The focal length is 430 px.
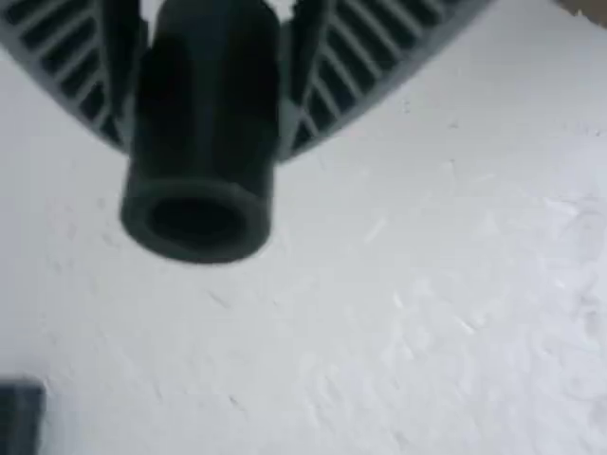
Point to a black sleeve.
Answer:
(197, 203)

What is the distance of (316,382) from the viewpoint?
0.946 feet

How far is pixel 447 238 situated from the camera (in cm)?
27.7

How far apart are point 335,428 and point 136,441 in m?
0.134

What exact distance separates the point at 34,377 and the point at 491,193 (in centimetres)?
31.8

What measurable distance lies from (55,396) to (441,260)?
268 mm

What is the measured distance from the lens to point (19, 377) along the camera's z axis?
281 millimetres

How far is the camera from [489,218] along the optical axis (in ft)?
0.904

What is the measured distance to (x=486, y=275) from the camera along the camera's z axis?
0.920 feet

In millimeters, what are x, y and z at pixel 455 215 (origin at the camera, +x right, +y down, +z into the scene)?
(101, -3, 275)

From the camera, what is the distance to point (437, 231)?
276mm

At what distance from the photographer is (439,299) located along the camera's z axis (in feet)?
0.926

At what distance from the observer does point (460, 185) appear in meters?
0.273

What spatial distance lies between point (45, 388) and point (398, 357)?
0.233 metres

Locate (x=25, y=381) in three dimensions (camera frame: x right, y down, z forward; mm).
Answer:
(-178, 105, 281)
